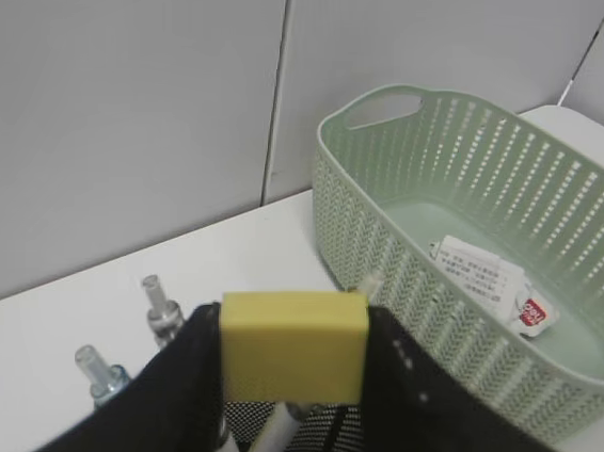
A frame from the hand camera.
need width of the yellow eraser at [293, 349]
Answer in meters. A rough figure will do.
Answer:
About 0.03m.
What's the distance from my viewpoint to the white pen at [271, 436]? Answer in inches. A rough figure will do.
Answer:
About 7in.
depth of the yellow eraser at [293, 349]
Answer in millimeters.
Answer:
About 107mm.
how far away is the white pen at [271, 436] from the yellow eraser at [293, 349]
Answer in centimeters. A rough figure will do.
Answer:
About 9cm.
